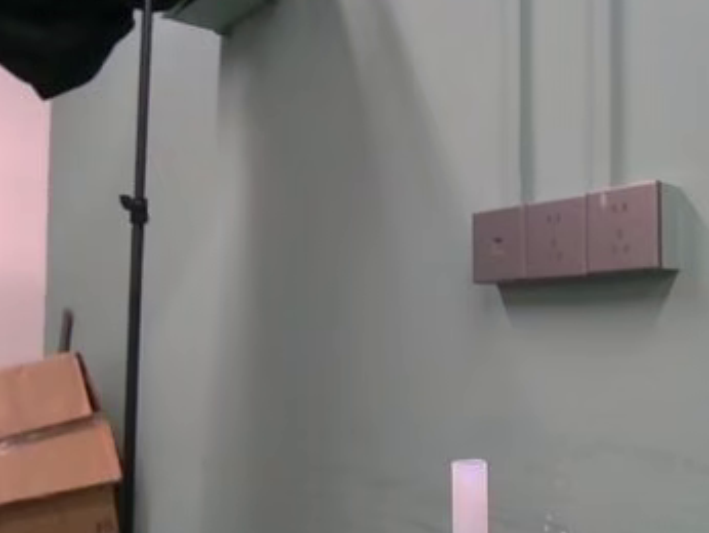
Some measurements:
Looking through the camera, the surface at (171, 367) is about 1.8 m away.
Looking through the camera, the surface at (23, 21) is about 1.2 m away.
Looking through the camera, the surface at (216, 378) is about 1.6 m away.
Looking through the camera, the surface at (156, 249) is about 1.9 m away.
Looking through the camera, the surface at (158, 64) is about 1.9 m away.
